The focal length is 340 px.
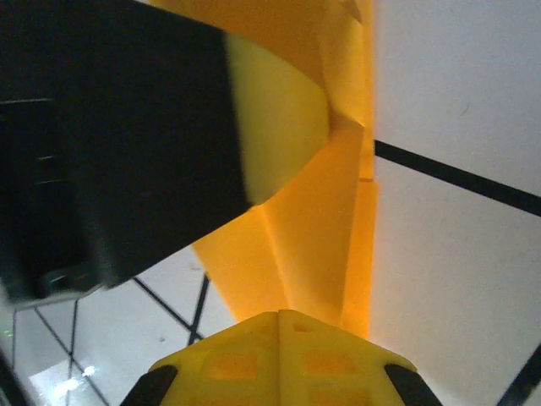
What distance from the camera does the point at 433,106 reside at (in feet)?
0.266

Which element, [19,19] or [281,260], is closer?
[19,19]

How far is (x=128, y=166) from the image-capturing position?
6.3 cm

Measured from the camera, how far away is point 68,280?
71 mm

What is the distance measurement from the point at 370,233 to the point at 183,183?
0.180 ft

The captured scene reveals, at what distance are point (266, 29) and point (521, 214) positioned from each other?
86mm

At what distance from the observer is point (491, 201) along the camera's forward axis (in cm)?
7.7

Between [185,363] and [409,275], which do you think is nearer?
[185,363]

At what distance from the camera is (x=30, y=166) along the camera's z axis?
64 mm

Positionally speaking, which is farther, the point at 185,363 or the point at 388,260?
the point at 388,260

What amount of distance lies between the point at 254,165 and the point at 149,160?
2.1cm

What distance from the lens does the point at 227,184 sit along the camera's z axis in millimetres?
70

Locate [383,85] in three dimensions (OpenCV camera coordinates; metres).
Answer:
(0.030, -0.032, 0.087)

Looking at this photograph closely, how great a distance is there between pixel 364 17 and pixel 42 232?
0.092 meters

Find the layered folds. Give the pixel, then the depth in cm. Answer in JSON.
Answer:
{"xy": [313, 245], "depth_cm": 10.7}

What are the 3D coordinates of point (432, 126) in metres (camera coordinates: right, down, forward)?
(0.040, -0.020, 0.082)

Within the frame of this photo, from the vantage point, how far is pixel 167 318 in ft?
0.515

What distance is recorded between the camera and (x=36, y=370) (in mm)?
276
